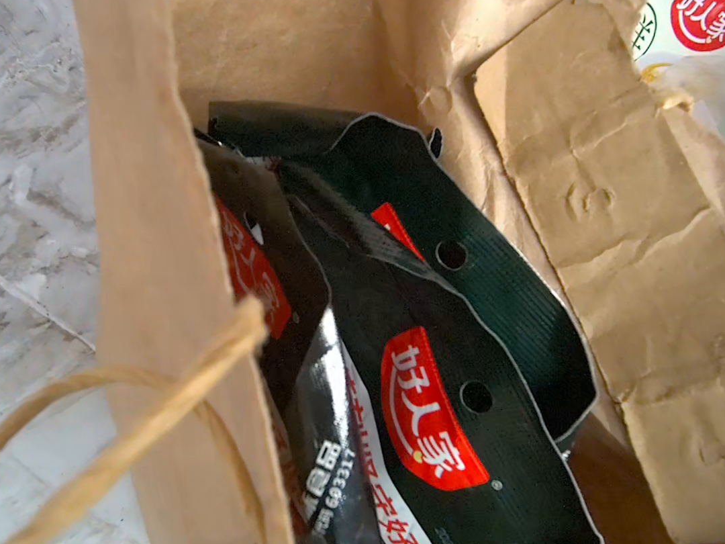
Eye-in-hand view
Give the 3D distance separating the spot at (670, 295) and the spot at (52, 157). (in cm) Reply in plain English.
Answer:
A string stretched from the spot at (670, 295) to the spot at (52, 157) would measure 38.0 cm.
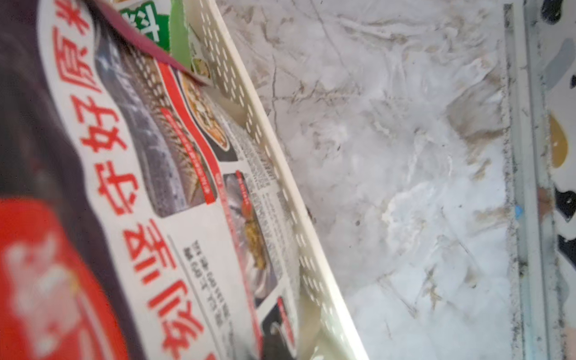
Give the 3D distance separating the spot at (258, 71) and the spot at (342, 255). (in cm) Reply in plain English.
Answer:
A string stretched from the spot at (258, 71) to the spot at (342, 255) would measure 17.4 cm.
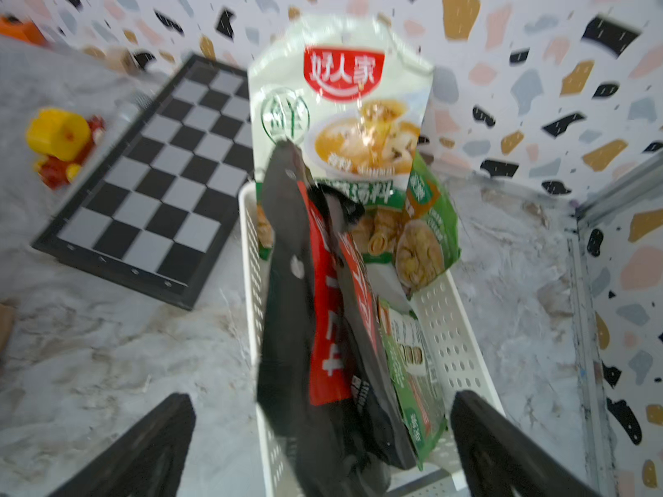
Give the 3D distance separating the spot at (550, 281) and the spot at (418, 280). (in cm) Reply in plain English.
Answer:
A string stretched from the spot at (550, 281) to the spot at (418, 280) would measure 22.5 cm.
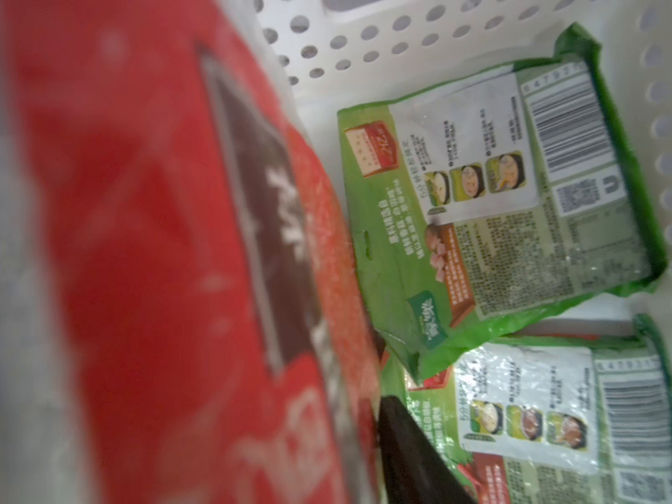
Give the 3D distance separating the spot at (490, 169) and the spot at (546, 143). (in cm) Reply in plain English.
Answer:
A string stretched from the spot at (490, 169) to the spot at (546, 143) would measure 2.4 cm.
